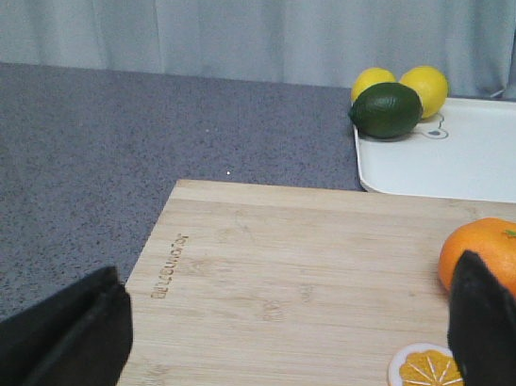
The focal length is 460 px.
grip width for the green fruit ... 7.7 cm
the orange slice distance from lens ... 27.9 cm
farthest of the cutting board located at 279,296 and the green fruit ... the green fruit
